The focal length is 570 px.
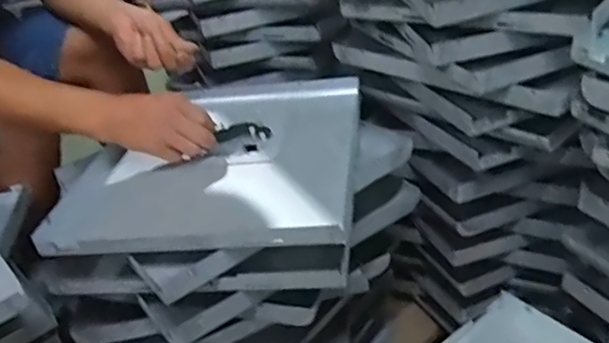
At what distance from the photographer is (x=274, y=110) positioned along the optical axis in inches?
30.69

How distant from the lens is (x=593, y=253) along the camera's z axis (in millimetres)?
619

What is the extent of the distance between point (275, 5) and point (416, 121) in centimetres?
27.7

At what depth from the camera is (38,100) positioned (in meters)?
0.659

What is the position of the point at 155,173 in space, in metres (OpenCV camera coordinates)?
(-0.181, 0.002, 0.689)

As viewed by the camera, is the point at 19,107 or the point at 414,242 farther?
the point at 414,242

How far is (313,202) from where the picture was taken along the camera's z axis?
0.604 meters

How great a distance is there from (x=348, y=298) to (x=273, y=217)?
16.3cm

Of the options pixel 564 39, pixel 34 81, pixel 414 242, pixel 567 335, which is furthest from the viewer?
pixel 414 242

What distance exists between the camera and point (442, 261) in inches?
32.44

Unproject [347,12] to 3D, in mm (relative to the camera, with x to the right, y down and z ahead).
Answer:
(57, -211, 755)

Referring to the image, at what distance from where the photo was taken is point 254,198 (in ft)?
2.091

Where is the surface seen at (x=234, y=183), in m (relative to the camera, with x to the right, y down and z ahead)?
(-0.081, 0.013, 0.660)

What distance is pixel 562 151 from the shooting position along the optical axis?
697mm

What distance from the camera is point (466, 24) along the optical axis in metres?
0.651

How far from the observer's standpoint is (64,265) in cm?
62.3

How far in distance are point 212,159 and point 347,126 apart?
6.84 inches

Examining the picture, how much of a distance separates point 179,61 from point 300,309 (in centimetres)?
38.0

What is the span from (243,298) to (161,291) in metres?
0.088

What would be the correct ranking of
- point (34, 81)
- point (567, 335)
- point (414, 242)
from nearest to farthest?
point (567, 335) → point (34, 81) → point (414, 242)

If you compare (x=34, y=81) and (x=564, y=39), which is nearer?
(x=564, y=39)

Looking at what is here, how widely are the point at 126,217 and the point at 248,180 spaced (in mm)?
142
